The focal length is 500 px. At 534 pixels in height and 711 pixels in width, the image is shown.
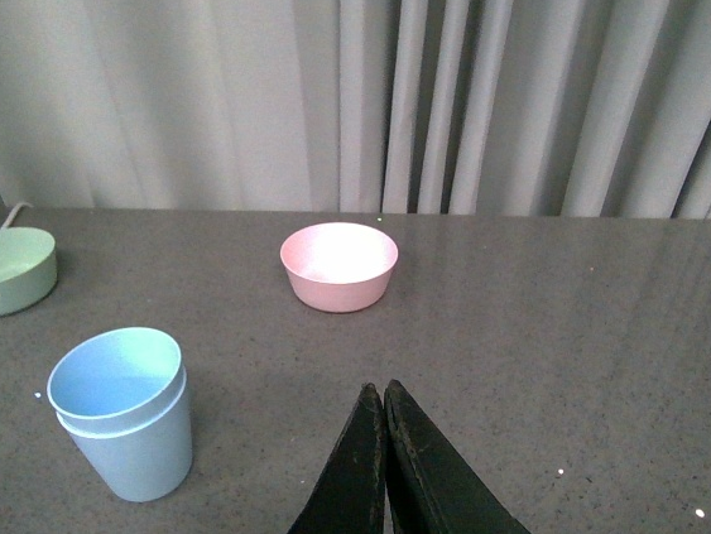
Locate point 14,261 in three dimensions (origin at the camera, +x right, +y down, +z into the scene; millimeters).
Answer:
(-393, -6, 564)

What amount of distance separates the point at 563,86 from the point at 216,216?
475 mm

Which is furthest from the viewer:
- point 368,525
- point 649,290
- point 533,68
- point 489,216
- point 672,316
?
point 489,216

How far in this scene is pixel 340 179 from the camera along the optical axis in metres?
0.685

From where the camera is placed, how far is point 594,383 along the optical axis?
1.408ft

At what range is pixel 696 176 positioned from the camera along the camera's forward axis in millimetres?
667

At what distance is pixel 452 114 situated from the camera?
0.638m

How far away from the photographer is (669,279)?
1.879ft

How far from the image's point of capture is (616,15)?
0.586 meters

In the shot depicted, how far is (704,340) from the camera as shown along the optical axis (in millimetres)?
481

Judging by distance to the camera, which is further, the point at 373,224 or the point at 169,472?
the point at 373,224

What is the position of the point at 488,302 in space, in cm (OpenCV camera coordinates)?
(13.8, 3.7, 52.9)

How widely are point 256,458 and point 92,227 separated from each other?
46.0cm

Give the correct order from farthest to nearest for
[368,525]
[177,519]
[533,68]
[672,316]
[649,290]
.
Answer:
[533,68]
[649,290]
[672,316]
[177,519]
[368,525]

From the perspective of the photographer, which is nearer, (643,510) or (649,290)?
(643,510)

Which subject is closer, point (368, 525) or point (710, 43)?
point (368, 525)

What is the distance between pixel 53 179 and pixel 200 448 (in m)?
0.543

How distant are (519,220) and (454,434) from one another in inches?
15.89

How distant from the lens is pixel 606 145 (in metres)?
0.647

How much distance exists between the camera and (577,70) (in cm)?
62.3

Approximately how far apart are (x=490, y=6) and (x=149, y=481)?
0.557 m

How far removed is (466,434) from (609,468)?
0.100 metres

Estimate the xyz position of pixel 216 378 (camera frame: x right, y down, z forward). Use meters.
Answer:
(-0.120, 0.096, 0.426)
